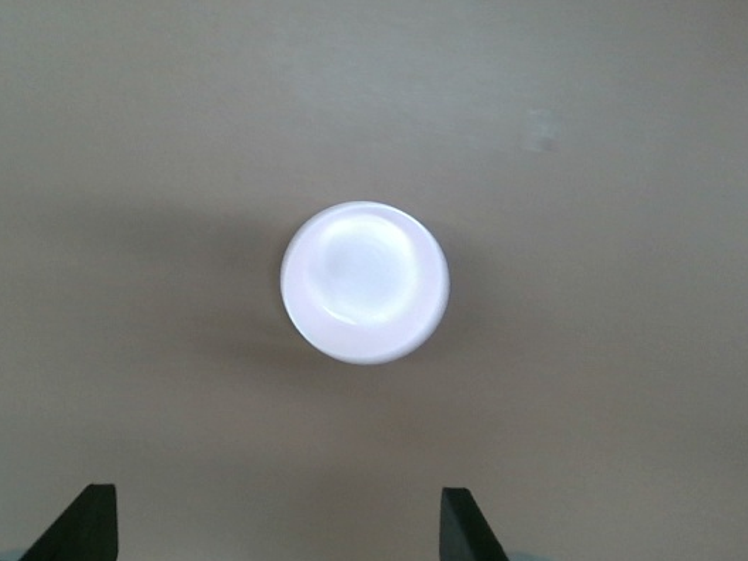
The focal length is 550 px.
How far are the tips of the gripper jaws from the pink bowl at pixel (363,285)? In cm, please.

28.8 cm.

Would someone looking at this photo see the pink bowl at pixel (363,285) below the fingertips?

No.

